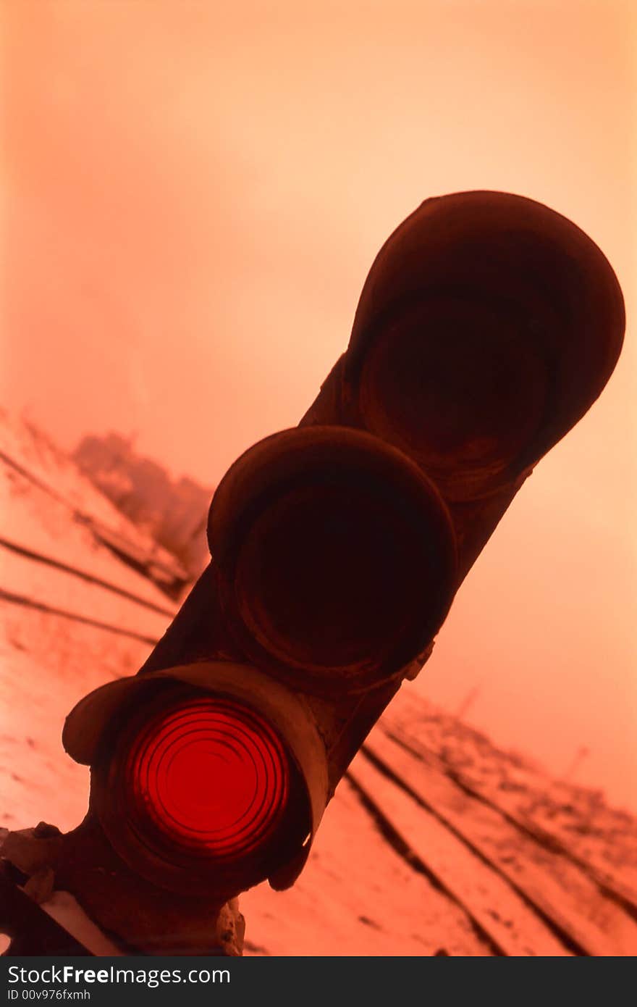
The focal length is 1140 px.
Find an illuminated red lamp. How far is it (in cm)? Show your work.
Pixel: (199, 792)
Opposite edges: (108, 732), (286, 853)
Apparent size = √((286 - 108)² + (853 - 732)²) = 215 px
Actual size ≈ 21.8 cm
Distance from the camera = focal length × actual size / apparent size = 1140 × 21.8 / 215 = 115.6 cm
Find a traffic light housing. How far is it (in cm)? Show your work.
Pixel: (350, 545)
Opposite edges: (139, 872), (557, 217)
Apparent size = √((557 - 139)² + (872 - 217)²) = 777 px
Actual size ≈ 80.7 cm
Distance from the camera = focal length × actual size / apparent size = 1140 × 80.7 / 777 = 118.4 cm
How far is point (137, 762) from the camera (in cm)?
115.5
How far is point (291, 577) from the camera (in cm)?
117.0
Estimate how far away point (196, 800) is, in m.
1.154
